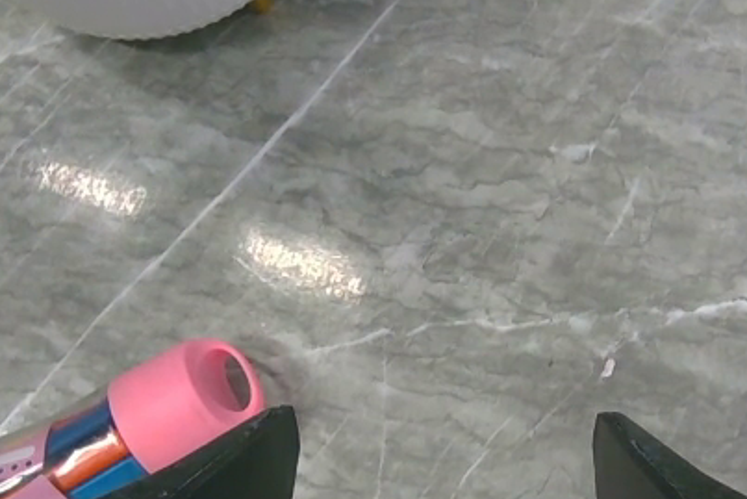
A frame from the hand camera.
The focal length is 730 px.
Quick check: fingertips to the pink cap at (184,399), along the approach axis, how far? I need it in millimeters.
It's 52 millimeters.
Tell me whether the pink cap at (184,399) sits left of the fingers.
Yes.
